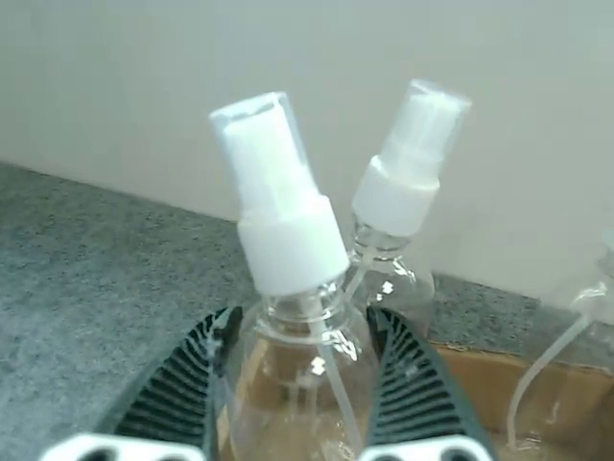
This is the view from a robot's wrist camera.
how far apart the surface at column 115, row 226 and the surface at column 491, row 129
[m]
As the crow flies, the surface at column 115, row 226 to the surface at column 491, row 129 is 0.285 metres.

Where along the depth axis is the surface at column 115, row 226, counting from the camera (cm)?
Relative to the camera, the surface at column 115, row 226 sits at a depth of 34.5 centimetres.

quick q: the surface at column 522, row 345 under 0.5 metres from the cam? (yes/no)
yes

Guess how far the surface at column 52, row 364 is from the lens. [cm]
Along the camera's viewing axis, the surface at column 52, row 364 is 21.5 centimetres out.

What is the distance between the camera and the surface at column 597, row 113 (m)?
The range from the camera to the surface at column 597, row 113 is 0.245 metres.

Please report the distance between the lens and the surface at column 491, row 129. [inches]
The depth of the surface at column 491, row 129 is 10.6 inches.

